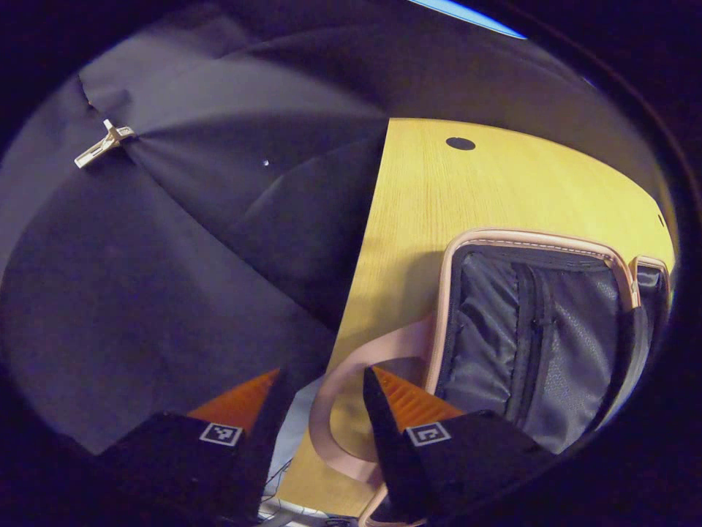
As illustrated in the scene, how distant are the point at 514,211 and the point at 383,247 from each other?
200 millimetres

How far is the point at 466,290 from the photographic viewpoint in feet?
0.537

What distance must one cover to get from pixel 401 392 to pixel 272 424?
0.069 m

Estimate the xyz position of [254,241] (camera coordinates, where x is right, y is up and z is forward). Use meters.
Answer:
(-0.175, 0.047, 0.400)

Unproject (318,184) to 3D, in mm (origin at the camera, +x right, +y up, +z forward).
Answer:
(-66, 192, 469)

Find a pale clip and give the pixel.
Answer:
(104, 142)

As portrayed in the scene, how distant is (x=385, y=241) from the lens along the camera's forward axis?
26.3 centimetres

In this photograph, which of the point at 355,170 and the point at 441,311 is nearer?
the point at 441,311

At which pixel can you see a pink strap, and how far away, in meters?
(327,409), 0.132 meters

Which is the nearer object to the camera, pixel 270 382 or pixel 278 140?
pixel 270 382

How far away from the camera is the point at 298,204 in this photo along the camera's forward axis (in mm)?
451

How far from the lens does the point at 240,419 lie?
0.229 feet

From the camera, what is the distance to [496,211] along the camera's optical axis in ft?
0.854

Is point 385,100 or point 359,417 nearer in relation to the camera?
point 359,417

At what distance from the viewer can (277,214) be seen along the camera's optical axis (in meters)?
0.430

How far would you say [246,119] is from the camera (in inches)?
12.21

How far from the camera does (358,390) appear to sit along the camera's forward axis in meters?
0.164

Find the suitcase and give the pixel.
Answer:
[531, 329]

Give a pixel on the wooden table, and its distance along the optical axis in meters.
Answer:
[444, 191], 0.293 meters

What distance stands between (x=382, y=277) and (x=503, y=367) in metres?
0.153

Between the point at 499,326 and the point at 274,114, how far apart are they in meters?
0.484
